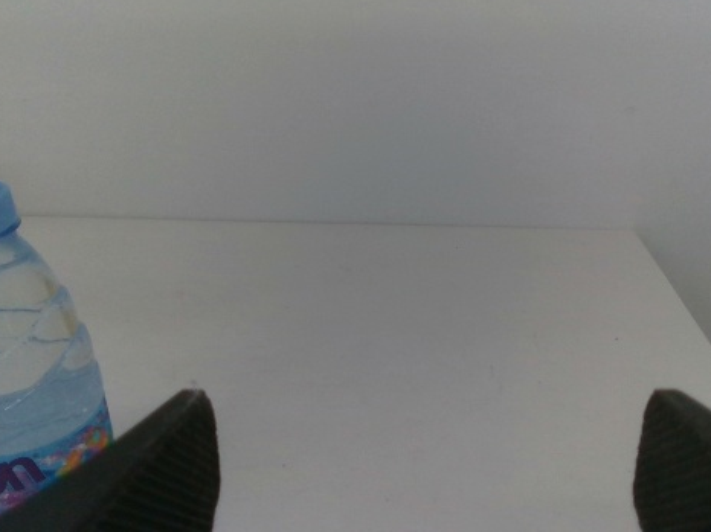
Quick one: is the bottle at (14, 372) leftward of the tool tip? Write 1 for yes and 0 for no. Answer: 1
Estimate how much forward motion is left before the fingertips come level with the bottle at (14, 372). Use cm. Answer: about 13.8cm
